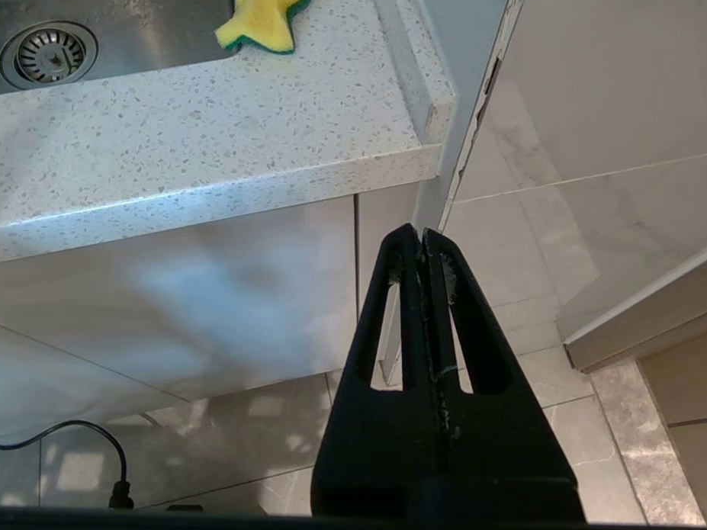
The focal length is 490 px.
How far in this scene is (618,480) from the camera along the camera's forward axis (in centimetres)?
91.5

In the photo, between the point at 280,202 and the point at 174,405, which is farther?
the point at 174,405

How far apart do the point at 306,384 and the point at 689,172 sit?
76.7cm

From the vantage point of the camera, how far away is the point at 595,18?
19.9cm

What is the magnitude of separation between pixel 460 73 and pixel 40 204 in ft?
0.795

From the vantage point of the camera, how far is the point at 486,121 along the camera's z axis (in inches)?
9.80

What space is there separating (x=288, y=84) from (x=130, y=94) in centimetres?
9.9

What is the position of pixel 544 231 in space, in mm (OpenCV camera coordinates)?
(162, -28, 408)

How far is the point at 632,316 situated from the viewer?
2.410 ft

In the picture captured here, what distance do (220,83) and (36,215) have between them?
0.132 m

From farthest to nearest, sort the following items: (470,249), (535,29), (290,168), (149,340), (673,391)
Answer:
(673,391)
(149,340)
(470,249)
(290,168)
(535,29)

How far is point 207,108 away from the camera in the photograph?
307mm

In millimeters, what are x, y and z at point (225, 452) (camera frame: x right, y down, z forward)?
(-241, 356, 938)

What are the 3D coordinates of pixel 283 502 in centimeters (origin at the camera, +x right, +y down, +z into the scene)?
(-12.9, 44.2, 91.7)

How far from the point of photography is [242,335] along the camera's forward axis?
63.0cm

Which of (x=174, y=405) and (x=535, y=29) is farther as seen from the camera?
(x=174, y=405)

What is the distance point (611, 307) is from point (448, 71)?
0.610 m

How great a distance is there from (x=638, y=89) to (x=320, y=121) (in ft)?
0.579

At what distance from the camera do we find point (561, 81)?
0.761ft

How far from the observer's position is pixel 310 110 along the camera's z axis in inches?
11.94

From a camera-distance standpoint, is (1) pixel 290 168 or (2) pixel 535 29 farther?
(1) pixel 290 168

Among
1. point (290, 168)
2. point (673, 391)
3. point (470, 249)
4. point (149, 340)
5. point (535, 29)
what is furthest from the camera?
point (673, 391)

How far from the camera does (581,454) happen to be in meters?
0.927
